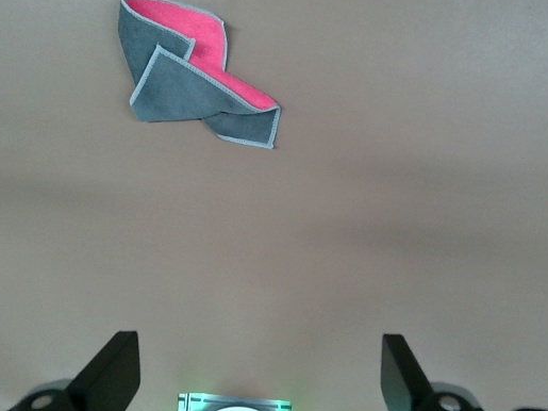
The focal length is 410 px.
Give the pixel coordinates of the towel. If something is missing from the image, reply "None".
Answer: <188, 80>
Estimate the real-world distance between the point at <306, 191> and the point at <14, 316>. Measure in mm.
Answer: 495mm
